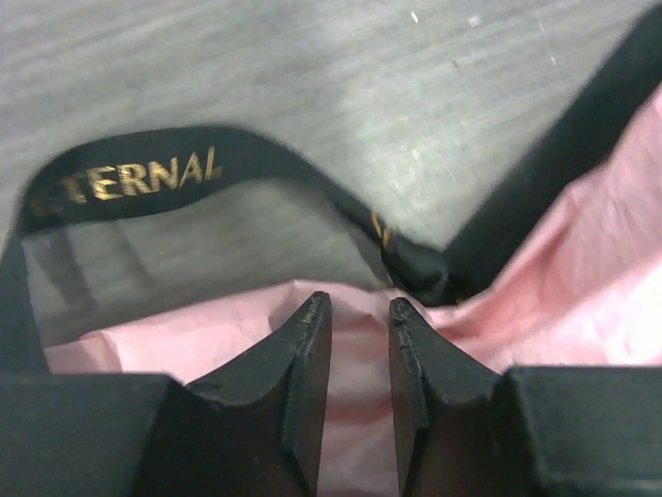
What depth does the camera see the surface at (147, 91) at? 5.4 inches
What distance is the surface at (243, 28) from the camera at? 5.4 inches
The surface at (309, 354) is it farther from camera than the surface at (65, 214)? nope
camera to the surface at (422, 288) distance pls 6.0 inches
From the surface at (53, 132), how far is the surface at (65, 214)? 0.9 inches
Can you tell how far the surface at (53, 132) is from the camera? 5.3 inches
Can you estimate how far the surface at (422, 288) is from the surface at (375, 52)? 3.1 inches
